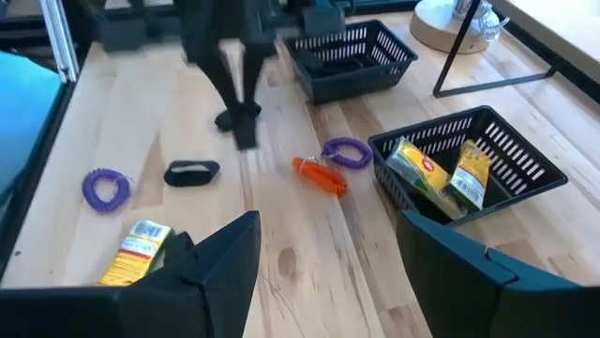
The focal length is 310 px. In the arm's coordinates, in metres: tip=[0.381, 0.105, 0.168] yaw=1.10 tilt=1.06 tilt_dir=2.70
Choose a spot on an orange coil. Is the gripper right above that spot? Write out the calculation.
Orange coil: at (328, 178)
Spot straight below the gripper: (329, 332)
Gap right in the picture ≈ 0.006 m
Gap up in the picture ≈ 0.150 m
Picture right, in the arm's axes = (cos(yaw), sin(yaw)) = (cos(1.10), sin(1.10)) = (0.454, 0.891)
Picture up, in the arm's axes = (-sin(yaw), cos(yaw)) = (-0.891, 0.454)
Move = gap right × picture right + gap up × picture up = 0.006 × (0.454, 0.891) + 0.150 × (-0.891, 0.454) = (-0.131, 0.073) m
Goal = tip + move = (0.381, 0.105) + (-0.131, 0.073) = (0.250, 0.178) m
Length of the move = √((-0.131)² + 0.073²) = 0.150 m
Lined up (within 0.02 m)? 0.150 ≥ 0.02, so no
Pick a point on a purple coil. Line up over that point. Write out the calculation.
Purple coil: at (105, 207)
Spot straight below the gripper: (329, 332)
Gap right in the picture ≈ -0.222 m
Gap up in the picture ≈ 0.109 m
Picture right, in the arm's axes = (cos(yaw), sin(yaw)) = (cos(1.10), sin(1.10)) = (0.454, 0.891)
Picture up, in the arm's axes = (-sin(yaw), cos(yaw)) = (-0.891, 0.454)
Move = gap right × picture right + gap up × picture up = -0.222 × (0.454, 0.891) + 0.109 × (-0.891, 0.454) = (-0.198, -0.148) m
Goal = tip + move = (0.381, 0.105) + (-0.198, -0.148) = (0.183, -0.043) m
Length of the move = √((-0.198)² + (-0.148)²) = 0.247 m
Lined up before the move (within 0.02 m)? 0.247 ≥ 0.02, so no
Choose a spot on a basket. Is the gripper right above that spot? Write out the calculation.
Basket: at (526, 175)
Spot straight below the gripper: (329, 332)
Gap right in the picture ≈ 0.208 m
Gap up in the picture ≈ 0.137 m
Picture right, in the arm's axes = (cos(yaw), sin(yaw)) = (cos(1.10), sin(1.10)) = (0.454, 0.891)
Picture up, in the arm's axes = (-sin(yaw), cos(yaw)) = (-0.891, 0.454)
Move = gap right × picture right + gap up × picture up = 0.208 × (0.454, 0.891) + 0.137 × (-0.891, 0.454) = (-0.028, 0.248) m
Goal = tip + move = (0.381, 0.105) + (-0.028, 0.248) = (0.353, 0.353) m
Length of the move = √((-0.028)² + 0.248²) = 0.250 m
Lined up (within 0.02 m)? 0.250 ≥ 0.02, so no
